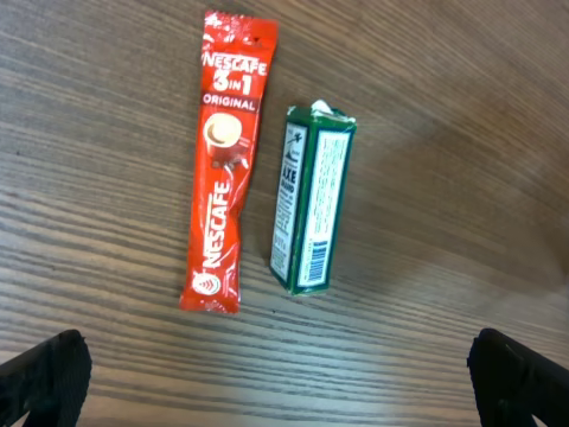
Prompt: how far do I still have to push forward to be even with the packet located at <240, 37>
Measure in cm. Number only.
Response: 12.8

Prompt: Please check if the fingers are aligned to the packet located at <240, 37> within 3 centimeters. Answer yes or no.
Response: no

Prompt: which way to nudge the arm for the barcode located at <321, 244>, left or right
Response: right

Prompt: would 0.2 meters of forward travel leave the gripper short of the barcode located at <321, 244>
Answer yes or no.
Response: no

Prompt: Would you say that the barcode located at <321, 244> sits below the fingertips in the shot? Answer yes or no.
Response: no

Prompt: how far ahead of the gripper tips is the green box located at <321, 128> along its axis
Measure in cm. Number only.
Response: 11.1

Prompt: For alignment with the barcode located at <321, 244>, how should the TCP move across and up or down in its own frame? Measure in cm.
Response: right: 2.1 and down: 3.3

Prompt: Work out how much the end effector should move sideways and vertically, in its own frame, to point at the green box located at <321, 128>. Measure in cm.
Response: right: 1.9 and up: 2.9

